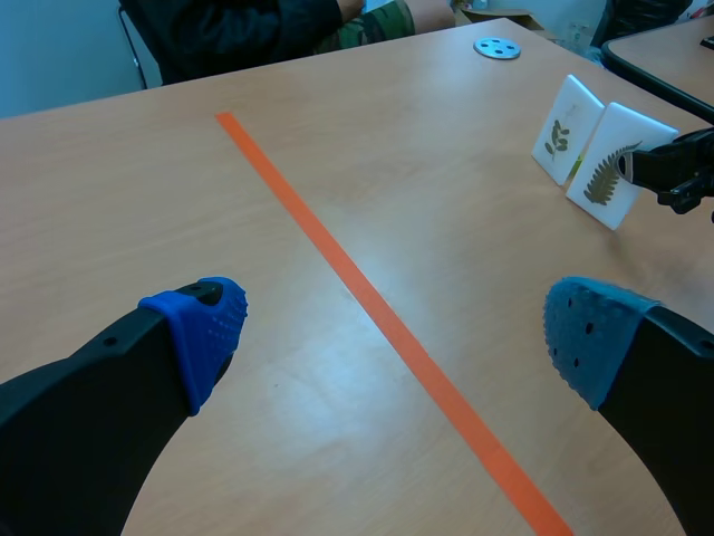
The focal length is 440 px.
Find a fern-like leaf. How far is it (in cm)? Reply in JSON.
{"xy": [598, 192], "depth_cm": 44.0}
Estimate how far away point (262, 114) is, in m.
0.51
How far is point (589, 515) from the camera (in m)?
0.27
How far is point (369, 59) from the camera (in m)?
0.64
